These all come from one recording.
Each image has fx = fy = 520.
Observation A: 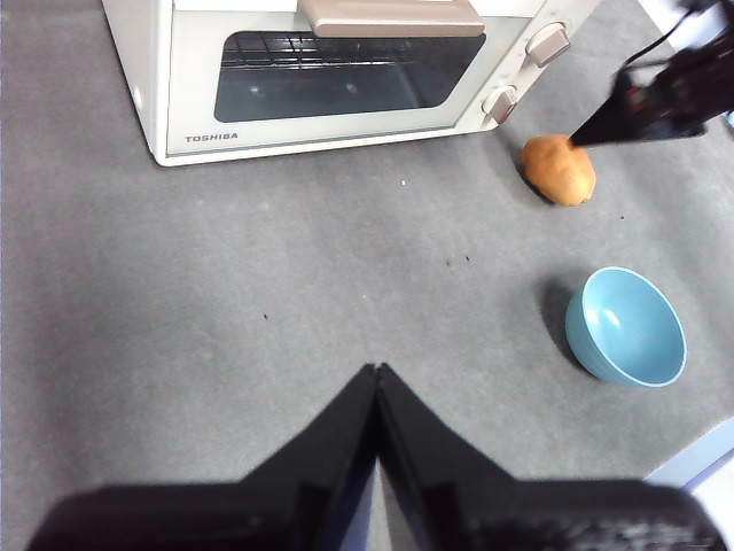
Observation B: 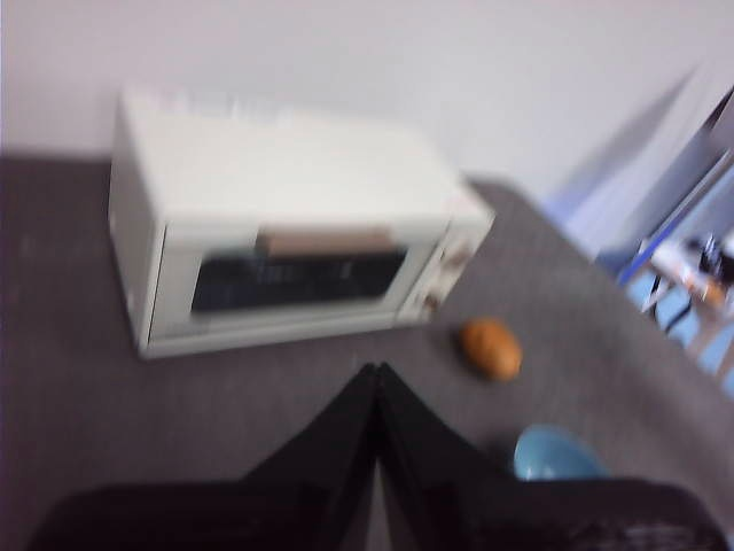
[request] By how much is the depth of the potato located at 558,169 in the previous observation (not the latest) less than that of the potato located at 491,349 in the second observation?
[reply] 9.7 cm
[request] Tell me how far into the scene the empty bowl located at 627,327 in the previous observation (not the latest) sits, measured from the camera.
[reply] 54.2 cm
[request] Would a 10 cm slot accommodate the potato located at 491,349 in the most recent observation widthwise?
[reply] Yes
